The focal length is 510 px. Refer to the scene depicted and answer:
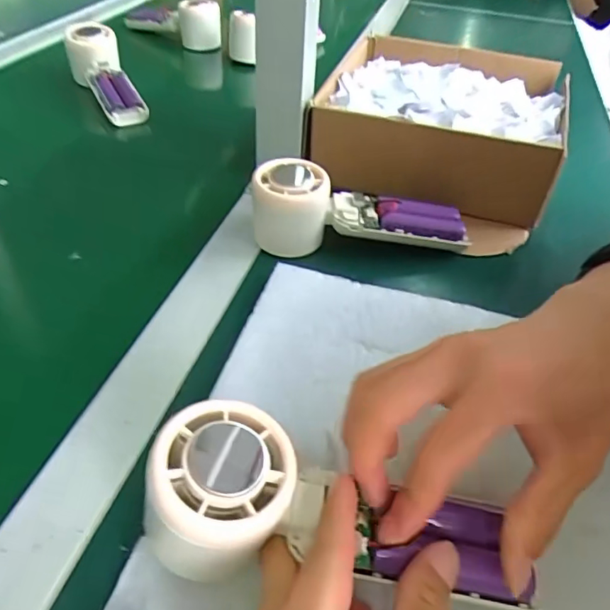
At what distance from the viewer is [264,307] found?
335 mm

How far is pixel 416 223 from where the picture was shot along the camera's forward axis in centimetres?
38.6

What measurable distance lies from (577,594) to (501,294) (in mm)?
220

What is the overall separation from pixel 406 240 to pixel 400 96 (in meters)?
0.136

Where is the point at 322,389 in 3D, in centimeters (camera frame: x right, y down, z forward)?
(1.0, 4.8, 29.5)

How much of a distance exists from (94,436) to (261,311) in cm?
12.3

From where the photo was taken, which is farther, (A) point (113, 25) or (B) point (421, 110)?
(A) point (113, 25)

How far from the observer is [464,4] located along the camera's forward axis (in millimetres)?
973

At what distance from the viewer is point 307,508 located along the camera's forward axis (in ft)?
0.701

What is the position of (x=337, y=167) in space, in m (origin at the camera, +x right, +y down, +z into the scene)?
(0.029, -0.121, 0.449)

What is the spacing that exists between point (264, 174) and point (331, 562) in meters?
0.271

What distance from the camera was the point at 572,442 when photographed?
7.96 inches

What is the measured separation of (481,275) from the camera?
1.314 ft

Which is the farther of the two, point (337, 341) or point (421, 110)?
point (421, 110)

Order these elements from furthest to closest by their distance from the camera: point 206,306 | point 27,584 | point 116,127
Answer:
point 116,127 > point 206,306 > point 27,584

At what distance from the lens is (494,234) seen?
420mm

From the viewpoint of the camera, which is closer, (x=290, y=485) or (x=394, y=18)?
(x=290, y=485)

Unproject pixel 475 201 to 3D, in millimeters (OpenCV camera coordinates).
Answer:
(142, -87, 432)

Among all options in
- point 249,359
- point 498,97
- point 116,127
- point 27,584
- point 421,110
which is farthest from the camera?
point 116,127

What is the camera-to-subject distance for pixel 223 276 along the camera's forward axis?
0.372 meters

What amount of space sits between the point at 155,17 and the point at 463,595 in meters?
0.794

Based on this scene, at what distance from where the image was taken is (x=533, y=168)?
391 mm

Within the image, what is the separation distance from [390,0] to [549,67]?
59.4 cm
